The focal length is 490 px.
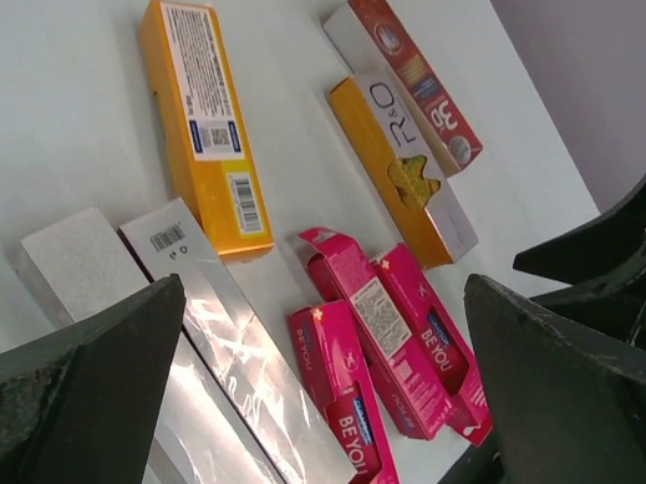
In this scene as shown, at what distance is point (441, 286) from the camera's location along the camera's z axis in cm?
46.4

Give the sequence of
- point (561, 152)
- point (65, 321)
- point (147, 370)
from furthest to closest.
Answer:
1. point (561, 152)
2. point (65, 321)
3. point (147, 370)

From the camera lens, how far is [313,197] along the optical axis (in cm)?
40.8

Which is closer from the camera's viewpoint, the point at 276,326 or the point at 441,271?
the point at 276,326

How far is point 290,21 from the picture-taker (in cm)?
45.2

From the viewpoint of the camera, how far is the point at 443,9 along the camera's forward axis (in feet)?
2.010

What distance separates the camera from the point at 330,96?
0.442 meters

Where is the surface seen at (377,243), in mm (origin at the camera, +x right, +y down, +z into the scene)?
(49, 1, 434)

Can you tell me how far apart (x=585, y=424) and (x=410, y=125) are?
1.271 feet

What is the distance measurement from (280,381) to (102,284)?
4.39 inches

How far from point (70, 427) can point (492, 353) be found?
0.319ft

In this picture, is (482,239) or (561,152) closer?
(482,239)

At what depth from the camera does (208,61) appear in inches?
13.37

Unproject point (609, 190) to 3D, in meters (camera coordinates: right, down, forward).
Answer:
(0.442, -0.079, 0.738)

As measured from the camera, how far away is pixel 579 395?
0.082m

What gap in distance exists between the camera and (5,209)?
28.1 cm

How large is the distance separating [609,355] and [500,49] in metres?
0.677

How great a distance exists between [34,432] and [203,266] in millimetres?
202

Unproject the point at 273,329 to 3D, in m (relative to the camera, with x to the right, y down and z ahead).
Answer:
(-0.036, 0.063, 0.353)

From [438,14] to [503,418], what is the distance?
593 mm

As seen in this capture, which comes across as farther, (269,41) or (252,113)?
(269,41)

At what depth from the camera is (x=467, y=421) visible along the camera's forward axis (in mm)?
401

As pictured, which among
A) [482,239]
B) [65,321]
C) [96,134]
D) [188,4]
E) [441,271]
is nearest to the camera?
[65,321]
